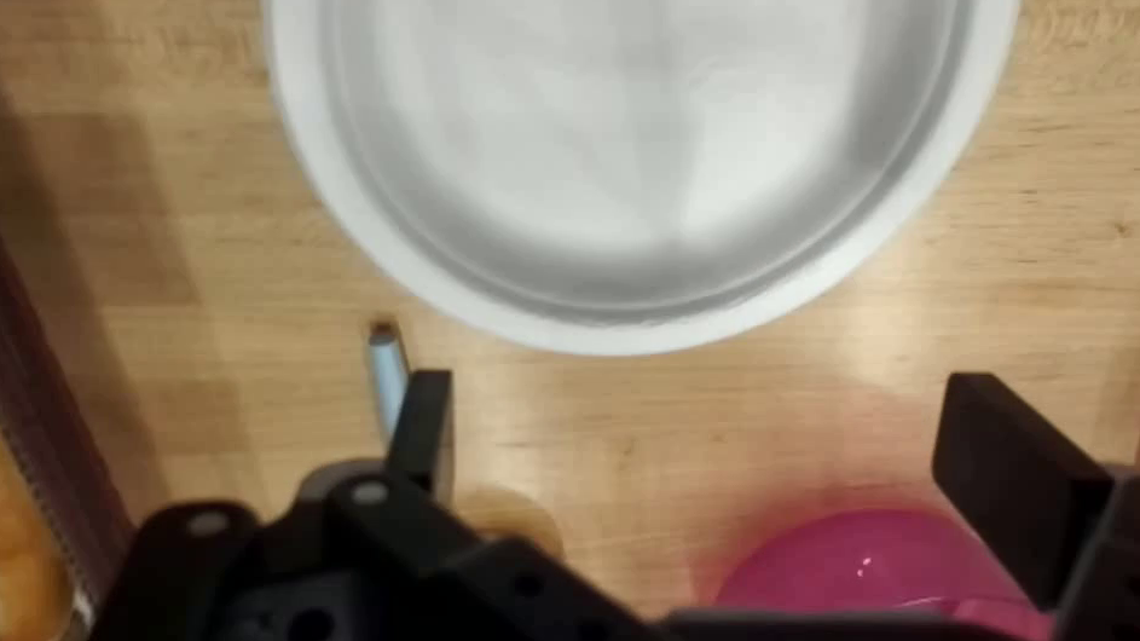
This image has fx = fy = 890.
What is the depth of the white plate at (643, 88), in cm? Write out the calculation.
Real size ≈ 15.2 cm
Edges: (282, 113), (983, 113)
Apparent size = 983 − 282 = 701 px
Distance = focal length × real size / apparent size = 890 × 15.2 / 701 = 19.3 cm
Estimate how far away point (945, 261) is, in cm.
24.0
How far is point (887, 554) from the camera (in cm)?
26.8
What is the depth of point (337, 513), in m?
0.109
